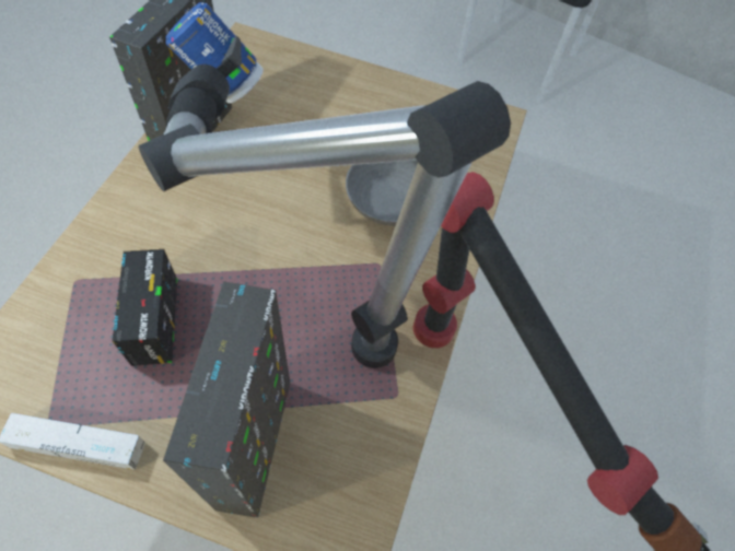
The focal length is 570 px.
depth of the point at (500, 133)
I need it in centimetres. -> Approx. 45.4 centimeters
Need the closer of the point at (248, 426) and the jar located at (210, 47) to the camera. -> The point at (248, 426)
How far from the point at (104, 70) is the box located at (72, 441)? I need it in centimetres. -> Approx. 189.2 centimeters
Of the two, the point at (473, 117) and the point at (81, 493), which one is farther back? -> The point at (81, 493)
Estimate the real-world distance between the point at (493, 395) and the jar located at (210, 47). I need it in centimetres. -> Approx. 122.6 centimeters
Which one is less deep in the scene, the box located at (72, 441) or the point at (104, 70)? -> The box located at (72, 441)
